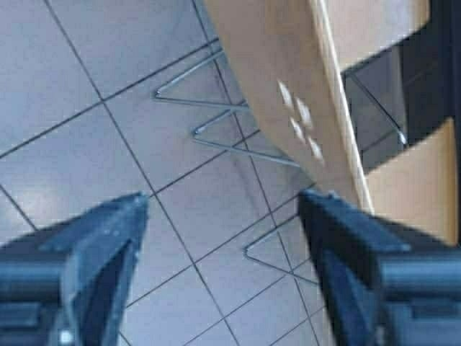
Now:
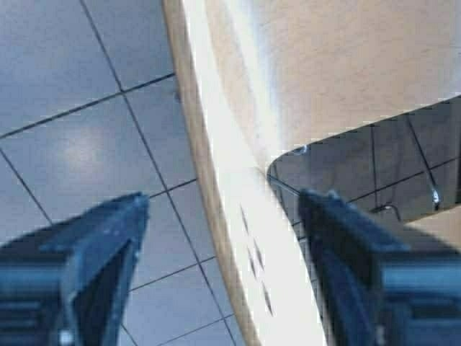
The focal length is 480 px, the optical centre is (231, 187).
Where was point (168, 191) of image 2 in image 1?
[156, 193]
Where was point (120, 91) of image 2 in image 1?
[100, 100]
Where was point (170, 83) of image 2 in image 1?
[145, 87]
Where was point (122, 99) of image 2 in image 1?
[103, 108]
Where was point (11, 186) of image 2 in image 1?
[6, 211]
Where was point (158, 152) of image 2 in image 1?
[142, 156]
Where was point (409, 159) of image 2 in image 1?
[365, 130]
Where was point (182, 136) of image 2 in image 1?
[162, 137]
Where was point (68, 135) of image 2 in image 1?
[56, 151]
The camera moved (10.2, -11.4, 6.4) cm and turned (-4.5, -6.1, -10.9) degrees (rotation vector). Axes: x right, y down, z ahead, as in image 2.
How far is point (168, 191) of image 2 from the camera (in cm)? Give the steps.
In image 1: (156, 193)
Lens distortion: small
With the camera's turn undone = (156, 193) rotated by (4.5, 6.1, 10.9) degrees = (211, 146)
Disparity in y = 146 - 191 = -45 px
Pixels from centre = 146 - 187 = -41 px
Depth = (focal length * move down - pixels from centre * move ahead) / disparity = (480 * (-11.4) - (-41) * 6.4) / (-45) = (-5472 - (-262.4)) / (-45) = -5209.6 / (-45) = 115.8 cm
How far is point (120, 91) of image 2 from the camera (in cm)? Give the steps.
In image 1: (100, 100)
Lens distortion: small
With the camera's turn undone = (100, 100) rotated by (4.5, 6.1, 10.9) degrees = (173, 44)
Disparity in x = 173 - 120 = 53 px
Pixels from centre = 173 - 231 = -58 px
Depth = (focal length * move right - pixels from centre * move ahead) / disparity = (480 * 10.2 - (-58) * 6.4) / 53 = (4896 - (-371.2)) / 53 = 5267.2 / 53 = 99.4 cm
